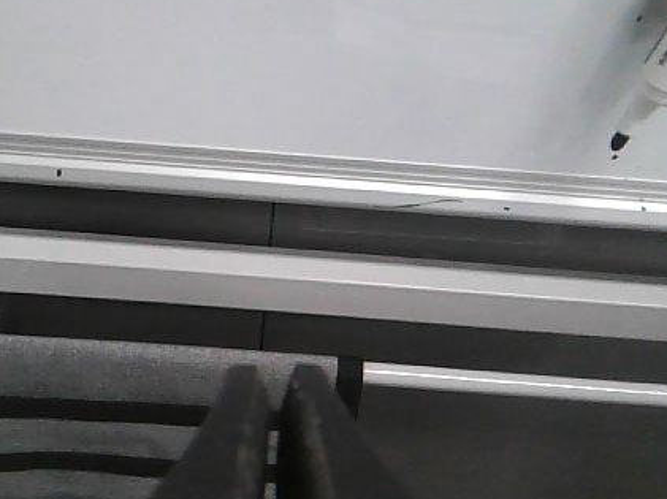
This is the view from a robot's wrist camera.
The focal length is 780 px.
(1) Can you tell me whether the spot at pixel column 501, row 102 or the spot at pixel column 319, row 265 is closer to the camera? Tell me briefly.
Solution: the spot at pixel column 501, row 102
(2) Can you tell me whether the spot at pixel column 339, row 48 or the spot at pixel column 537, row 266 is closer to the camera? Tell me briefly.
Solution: the spot at pixel column 339, row 48
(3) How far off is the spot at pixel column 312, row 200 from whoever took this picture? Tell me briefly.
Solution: Roughly 292mm.
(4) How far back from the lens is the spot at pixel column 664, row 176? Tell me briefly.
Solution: Close to 294mm.
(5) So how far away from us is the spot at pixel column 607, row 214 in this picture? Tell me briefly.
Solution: Somewhere near 299mm.
